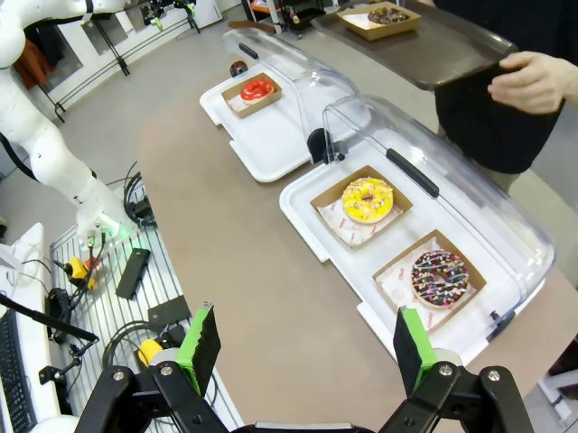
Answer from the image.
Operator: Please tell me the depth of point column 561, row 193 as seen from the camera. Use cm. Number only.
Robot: 140.3
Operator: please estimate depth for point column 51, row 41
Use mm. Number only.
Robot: 2546
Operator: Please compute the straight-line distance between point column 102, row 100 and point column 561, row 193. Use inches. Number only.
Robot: 161.3
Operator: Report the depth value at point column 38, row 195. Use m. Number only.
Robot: 2.471
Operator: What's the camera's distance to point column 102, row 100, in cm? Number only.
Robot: 300.1
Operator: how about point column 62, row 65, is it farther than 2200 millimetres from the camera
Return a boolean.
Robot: true
